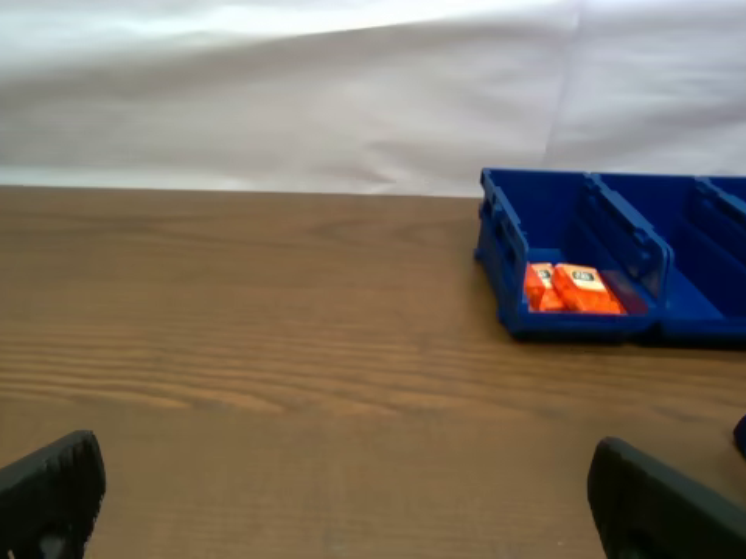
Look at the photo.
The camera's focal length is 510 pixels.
**Question:** Tell me the along-axis distance from the gripper's tips to the tray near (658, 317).
**Answer:** Around 24.3 centimeters forward.

**Question:** In order to align with the tray, should the arm translate left or right?
**Answer:** Right, judging by the image.

